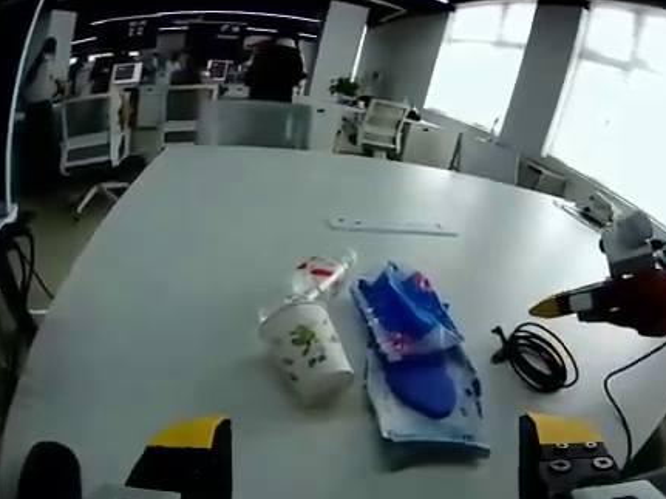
From where the picture was taken, the white paper cup is about 0.28 m away.
At full length, the white paper cup measures close to 0.09 m.
Side to side, the width of the white paper cup is about 0.06 m.
